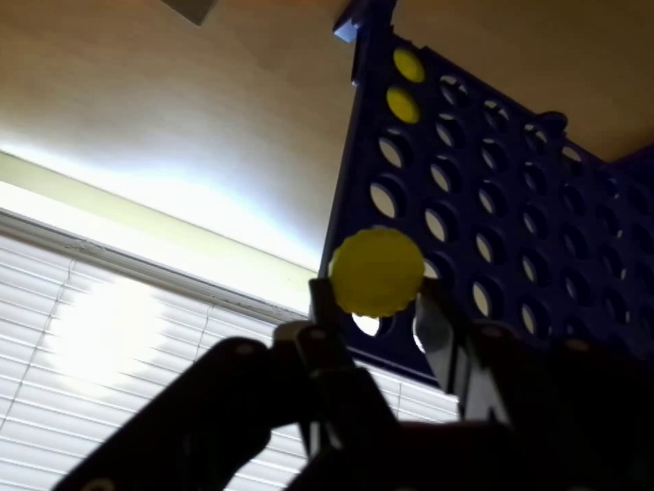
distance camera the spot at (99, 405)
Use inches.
~23.0 in.
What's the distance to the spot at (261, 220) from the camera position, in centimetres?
~65.5 cm.
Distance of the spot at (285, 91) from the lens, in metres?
~0.431 m.
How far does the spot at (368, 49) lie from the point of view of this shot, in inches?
~11.4 in.
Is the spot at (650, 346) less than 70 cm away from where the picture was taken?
Yes.
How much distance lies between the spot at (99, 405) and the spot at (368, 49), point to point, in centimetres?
~51.8 cm.
